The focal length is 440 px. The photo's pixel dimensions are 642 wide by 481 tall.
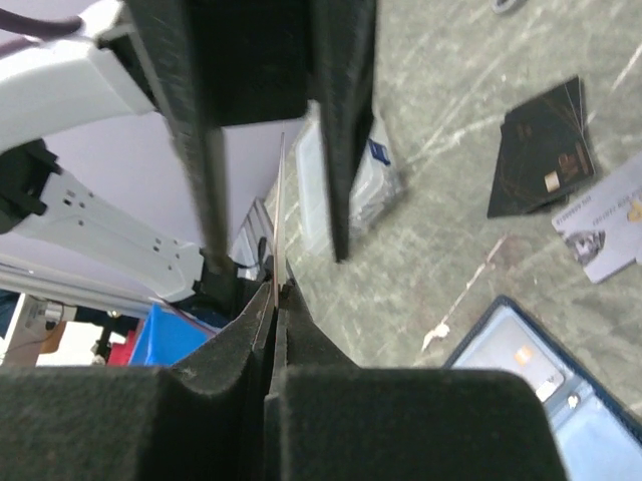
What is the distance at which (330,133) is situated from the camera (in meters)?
0.130

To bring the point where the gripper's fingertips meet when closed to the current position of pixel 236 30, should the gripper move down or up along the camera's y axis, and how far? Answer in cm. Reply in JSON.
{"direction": "up", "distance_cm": 9.4}

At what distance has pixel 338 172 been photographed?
0.431 feet

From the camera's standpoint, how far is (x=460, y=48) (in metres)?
0.443

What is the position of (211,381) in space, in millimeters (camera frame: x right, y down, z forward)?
(-17, 22, 67)

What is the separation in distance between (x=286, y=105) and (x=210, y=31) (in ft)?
0.138

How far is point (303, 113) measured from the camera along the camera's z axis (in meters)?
0.187

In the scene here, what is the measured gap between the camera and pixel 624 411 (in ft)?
0.758

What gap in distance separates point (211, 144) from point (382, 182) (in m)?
0.315

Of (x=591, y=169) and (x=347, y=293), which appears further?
(x=347, y=293)

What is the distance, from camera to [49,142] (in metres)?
0.683

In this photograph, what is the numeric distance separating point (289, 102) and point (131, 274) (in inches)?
14.47

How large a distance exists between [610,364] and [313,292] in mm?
353

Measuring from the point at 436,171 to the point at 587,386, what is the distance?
0.749ft

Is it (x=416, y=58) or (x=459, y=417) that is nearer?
(x=459, y=417)

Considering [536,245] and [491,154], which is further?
[491,154]

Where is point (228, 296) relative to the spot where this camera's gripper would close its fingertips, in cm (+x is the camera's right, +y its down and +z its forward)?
(-10.5, 5.3, 40.3)

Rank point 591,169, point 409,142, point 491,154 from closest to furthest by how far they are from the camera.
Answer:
point 591,169
point 491,154
point 409,142

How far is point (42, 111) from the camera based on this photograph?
0.930ft

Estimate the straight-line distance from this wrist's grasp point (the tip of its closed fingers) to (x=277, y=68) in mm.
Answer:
87

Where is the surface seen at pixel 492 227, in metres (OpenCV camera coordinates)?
(0.131, -0.010, 0.342)

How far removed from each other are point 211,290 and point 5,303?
3.416ft

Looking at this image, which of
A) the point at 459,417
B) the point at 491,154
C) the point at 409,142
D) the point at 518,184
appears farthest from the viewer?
the point at 409,142

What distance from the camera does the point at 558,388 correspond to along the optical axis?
0.255m

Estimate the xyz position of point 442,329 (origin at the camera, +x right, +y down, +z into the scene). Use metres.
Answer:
(0.097, 0.071, 0.354)

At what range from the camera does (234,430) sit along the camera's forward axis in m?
0.050

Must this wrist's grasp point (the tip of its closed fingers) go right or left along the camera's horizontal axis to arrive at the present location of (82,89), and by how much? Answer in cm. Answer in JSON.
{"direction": "left", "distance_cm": 13.7}
